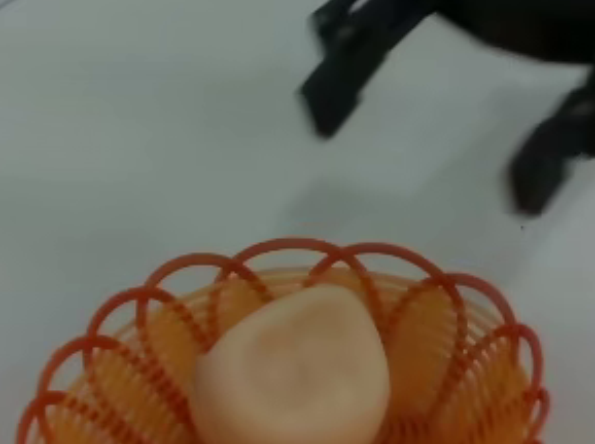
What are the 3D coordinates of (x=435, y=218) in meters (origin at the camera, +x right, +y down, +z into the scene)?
(0.058, -0.001, 0.540)

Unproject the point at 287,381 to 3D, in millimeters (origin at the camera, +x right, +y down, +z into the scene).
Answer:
(-3, 46, 360)

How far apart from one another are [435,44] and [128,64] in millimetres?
175

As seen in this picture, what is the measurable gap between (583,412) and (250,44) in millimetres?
327

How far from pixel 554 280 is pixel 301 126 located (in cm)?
15.7

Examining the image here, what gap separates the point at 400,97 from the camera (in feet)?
2.112

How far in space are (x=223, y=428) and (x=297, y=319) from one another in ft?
0.138

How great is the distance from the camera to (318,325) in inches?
14.75

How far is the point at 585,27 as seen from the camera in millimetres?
382

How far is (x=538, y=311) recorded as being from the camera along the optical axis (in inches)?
19.08

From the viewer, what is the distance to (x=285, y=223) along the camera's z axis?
1.724 ft

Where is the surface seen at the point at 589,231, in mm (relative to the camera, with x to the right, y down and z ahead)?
(121, 4, 542)

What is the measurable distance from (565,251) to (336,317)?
0.580 ft

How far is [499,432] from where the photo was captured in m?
0.373

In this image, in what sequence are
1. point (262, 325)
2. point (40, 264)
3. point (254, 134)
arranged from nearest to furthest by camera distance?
point (262, 325)
point (40, 264)
point (254, 134)

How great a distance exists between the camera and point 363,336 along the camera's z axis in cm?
37.7

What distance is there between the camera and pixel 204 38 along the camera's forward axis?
695 millimetres

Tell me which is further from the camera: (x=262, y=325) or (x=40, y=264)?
(x=40, y=264)

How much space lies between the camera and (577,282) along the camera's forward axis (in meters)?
0.505

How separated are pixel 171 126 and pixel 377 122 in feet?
0.332

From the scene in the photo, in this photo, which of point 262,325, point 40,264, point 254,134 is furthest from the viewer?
point 254,134

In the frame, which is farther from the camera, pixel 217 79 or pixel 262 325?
pixel 217 79

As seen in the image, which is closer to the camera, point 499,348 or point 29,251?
point 499,348
